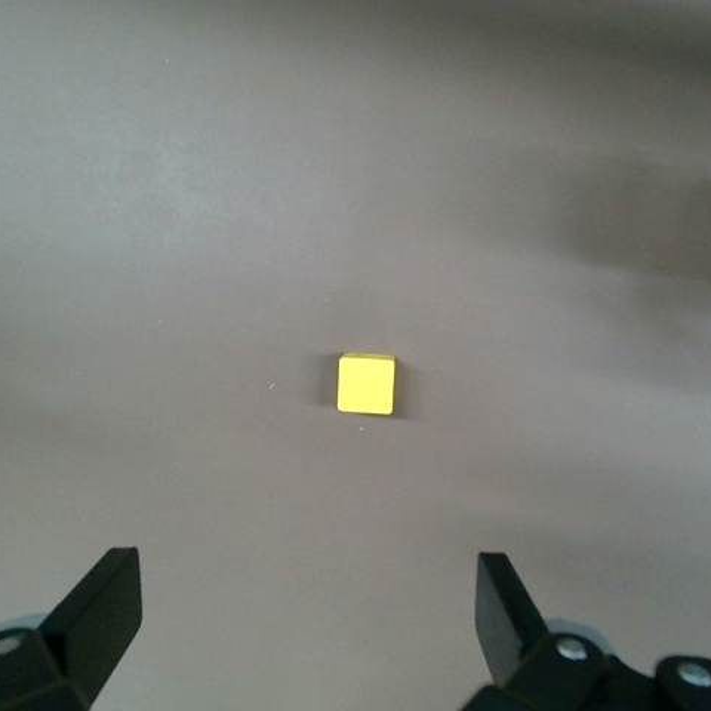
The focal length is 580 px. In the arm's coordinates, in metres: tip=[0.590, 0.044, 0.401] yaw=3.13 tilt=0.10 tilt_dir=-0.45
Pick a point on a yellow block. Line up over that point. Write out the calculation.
Yellow block: at (366, 374)
Going straight down, the gripper lands at: (372, 394)
Error right in the picture ≈ -0.005 m
Error up in the picture ≈ 0.018 m
Picture right, in the arm's axes = (cos(yaw), sin(yaw)) = (cos(3.13), sin(3.13)) = (-1.000, 0.012)
Picture up, in the arm's axes = (-sin(yaw), cos(yaw)) = (-0.012, -1.000)
Move = error right × picture right + error up × picture up = -0.005 × (-1.000, 0.012) + 0.018 × (-0.012, -1.000) = (0.005, -0.018) m
Goal = tip + move = (0.590, 0.044) + (0.005, -0.018) = (0.595, 0.026) m
Distance to move = √(0.005² + (-0.018)²) = 0.019 m
Already lined up (within 0.02 m)? 0.019 < 0.02, so yes
